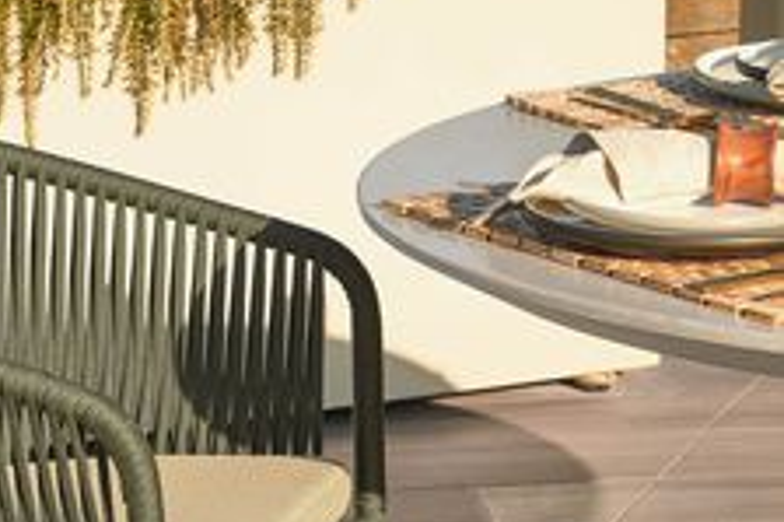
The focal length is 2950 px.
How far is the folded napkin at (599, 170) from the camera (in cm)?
232.8
